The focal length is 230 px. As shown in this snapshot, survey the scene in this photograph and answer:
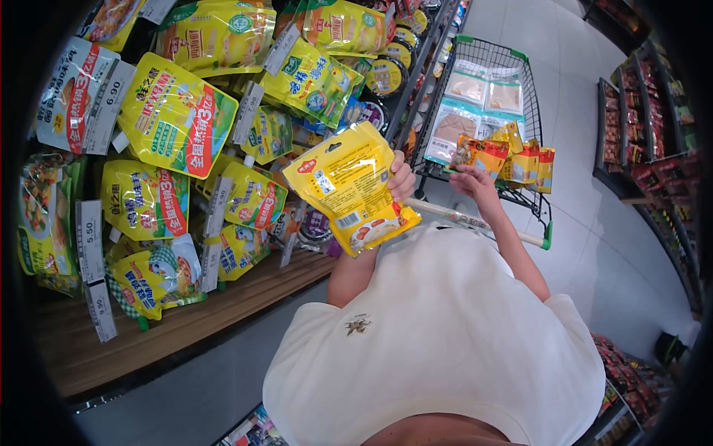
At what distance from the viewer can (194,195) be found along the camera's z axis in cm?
41.5

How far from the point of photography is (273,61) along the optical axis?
271mm

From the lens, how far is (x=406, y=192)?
38.9cm

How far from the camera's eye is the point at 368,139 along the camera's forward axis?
33.5 centimetres

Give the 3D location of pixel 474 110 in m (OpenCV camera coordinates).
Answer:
(0.487, -0.528, 0.844)

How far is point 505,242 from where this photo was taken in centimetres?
41.9

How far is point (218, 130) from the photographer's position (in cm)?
22.5

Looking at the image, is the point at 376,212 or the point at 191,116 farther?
the point at 376,212

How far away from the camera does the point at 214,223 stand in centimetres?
31.7

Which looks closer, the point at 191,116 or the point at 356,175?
the point at 191,116

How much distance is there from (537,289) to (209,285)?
636mm

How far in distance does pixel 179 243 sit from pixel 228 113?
227 mm

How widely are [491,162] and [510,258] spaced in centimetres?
45.1

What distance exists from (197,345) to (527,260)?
0.678 m

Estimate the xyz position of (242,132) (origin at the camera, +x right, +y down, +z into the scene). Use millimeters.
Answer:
(-192, -149, 296)

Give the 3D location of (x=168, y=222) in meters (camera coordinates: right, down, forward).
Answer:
(-0.321, -0.009, 0.268)

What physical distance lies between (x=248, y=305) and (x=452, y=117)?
3.322 ft

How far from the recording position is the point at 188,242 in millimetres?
302

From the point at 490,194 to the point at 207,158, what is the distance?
0.526 m

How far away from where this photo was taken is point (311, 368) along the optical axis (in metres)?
0.210
